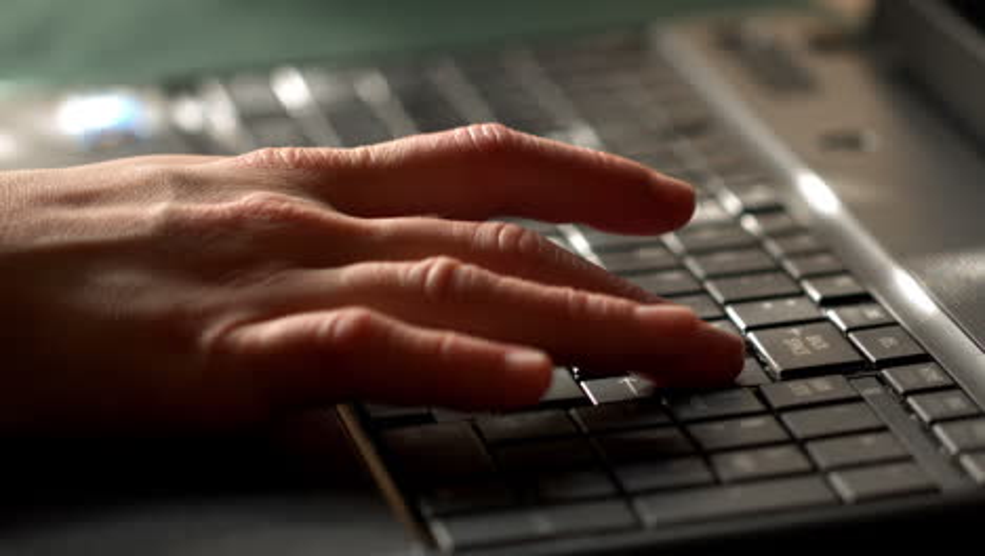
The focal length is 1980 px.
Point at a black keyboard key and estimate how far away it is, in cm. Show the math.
Position in the image: (531, 525)
Edges: (434, 533), (632, 514)
Apparent span = sqrt((632 - 434)**2 + (533 - 514)**2) = 199 px
True span ~ 3.5 cm
Distance = focal length * true span / apparent span = 1980 * 3.5 / 199 = 34.8 cm
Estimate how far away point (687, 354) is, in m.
0.380
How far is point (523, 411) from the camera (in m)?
0.379
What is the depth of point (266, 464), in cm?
36.7
